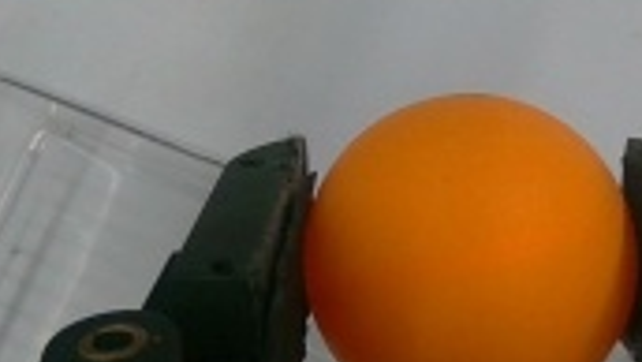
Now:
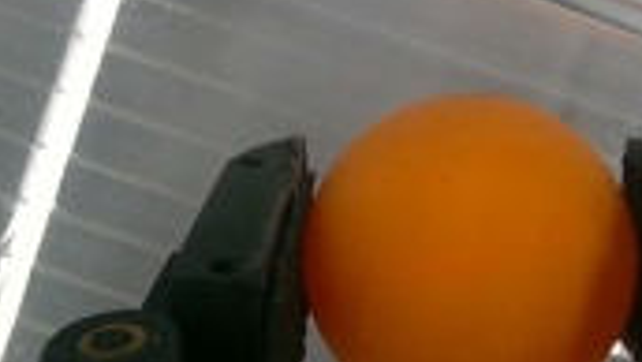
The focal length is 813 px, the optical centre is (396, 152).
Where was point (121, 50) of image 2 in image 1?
hidden
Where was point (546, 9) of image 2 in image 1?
hidden
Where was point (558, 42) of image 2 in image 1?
hidden
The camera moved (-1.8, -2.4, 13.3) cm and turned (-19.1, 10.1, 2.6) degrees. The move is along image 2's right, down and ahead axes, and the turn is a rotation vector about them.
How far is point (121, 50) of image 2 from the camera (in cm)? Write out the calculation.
Same point in image 1: hidden, so can't triangulate
Depth by eye ≈ 14.8 cm
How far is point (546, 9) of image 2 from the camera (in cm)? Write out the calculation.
Same point in image 1: hidden, so can't triangulate
Depth by eye ≈ 14.8 cm
